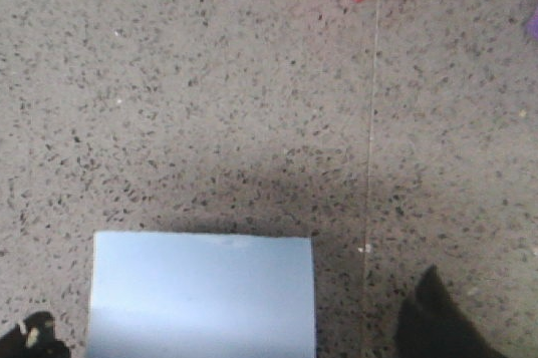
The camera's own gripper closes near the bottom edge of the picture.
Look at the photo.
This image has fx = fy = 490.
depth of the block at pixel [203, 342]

The camera is 128mm from the block at pixel [203, 342].

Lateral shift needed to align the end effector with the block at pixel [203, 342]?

It comes to 7mm to the left.

